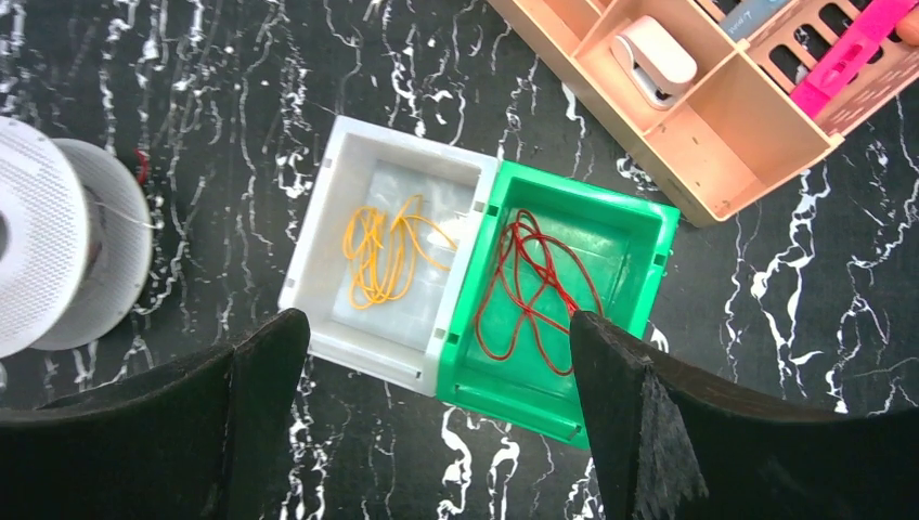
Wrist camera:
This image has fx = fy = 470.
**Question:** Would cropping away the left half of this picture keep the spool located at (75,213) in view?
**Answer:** No.

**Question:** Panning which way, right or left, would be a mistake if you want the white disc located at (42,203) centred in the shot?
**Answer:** Right.

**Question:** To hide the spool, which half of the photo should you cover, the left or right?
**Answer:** Left.

